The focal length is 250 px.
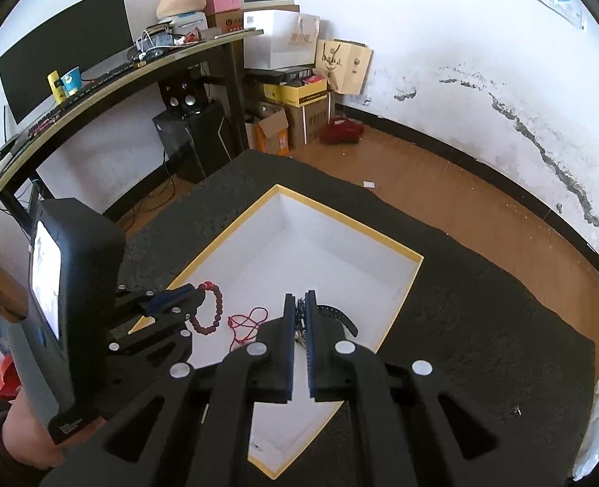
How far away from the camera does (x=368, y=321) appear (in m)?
0.34

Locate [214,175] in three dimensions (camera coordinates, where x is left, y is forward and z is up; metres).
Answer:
(0.213, 0.573, 0.171)

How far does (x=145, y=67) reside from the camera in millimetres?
451

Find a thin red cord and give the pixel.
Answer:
(247, 324)

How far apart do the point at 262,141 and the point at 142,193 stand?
76.9 cm

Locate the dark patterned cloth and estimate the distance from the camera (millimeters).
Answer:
(478, 318), 328 millimeters

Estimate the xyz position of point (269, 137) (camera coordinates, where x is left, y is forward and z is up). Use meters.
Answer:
(0.150, 1.138, 0.527)

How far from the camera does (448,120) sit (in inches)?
44.17

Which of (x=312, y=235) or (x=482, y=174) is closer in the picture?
(x=312, y=235)

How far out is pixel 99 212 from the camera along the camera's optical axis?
1025 mm

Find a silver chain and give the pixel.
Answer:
(300, 318)

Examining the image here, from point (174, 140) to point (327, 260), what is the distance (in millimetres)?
1041

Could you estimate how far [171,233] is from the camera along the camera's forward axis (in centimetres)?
47.1

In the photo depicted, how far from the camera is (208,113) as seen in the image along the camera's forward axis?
906mm

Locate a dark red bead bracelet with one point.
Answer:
[213,312]

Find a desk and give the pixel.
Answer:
(100, 93)

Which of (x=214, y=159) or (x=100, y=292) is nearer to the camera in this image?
(x=100, y=292)

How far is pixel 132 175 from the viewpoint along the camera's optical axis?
1097 mm

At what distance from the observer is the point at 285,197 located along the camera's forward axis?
1.253ft

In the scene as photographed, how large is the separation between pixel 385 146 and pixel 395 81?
17.12 inches

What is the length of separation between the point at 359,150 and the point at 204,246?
1.21 metres

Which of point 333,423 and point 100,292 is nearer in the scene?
point 100,292
